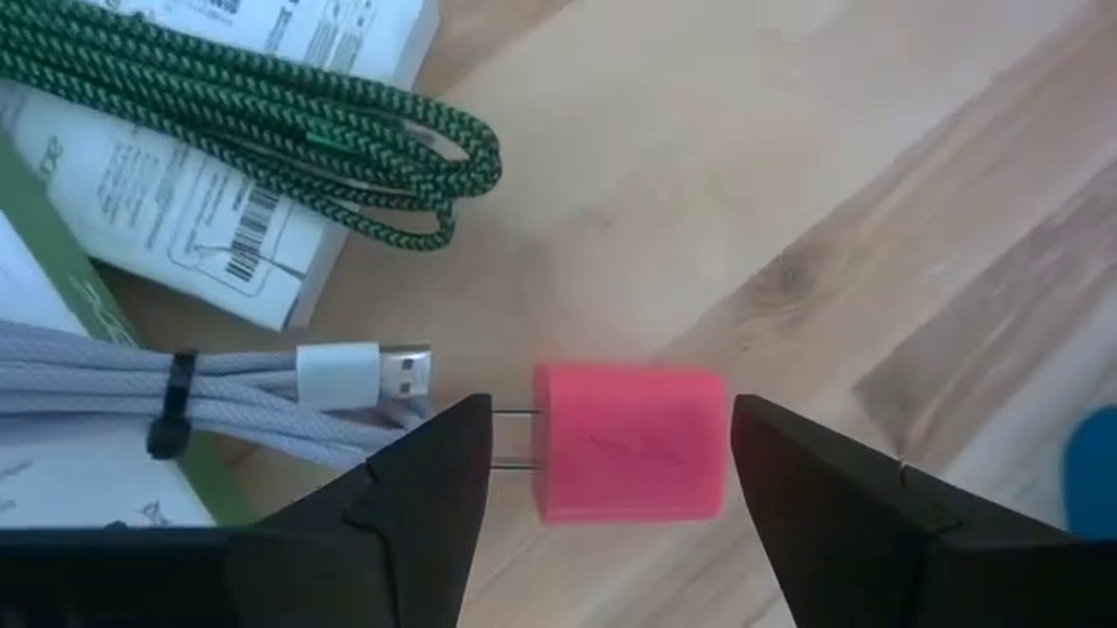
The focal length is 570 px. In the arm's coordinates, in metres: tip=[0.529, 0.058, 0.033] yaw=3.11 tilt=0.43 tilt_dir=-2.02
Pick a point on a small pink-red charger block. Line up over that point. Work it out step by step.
Small pink-red charger block: at (629, 442)
Where the gripper would land: (607, 409)
Error right in the image: about 0.004 m
Error up in the image: about -0.007 m
Image right, in the arm's axes = (cos(yaw), sin(yaw)) = (cos(3.11), sin(3.11)) = (-1.000, 0.032)
Image up, in the arm's axes = (-sin(yaw), cos(yaw)) = (-0.032, -1.000)
Move = error right * image right + error up * image up = 0.004 * (-1.000, 0.032) + (-0.007) * (-0.032, -1.000) = (-0.004, 0.007) m
New position = tip + move = (0.529, 0.058) + (-0.004, 0.007) = (0.525, 0.065) m
Distance to move = sqrt((-0.004)^2 + 0.007^2) = 0.008 m
Lined up before the move (within 0.02 m)? 0.008 < 0.02, so yes
